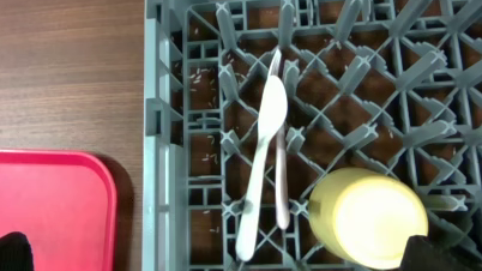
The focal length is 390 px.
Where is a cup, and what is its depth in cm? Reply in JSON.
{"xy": [366, 208], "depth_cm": 24.1}
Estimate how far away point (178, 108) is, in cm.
37.2
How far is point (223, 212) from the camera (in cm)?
34.8
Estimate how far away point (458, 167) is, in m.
0.34
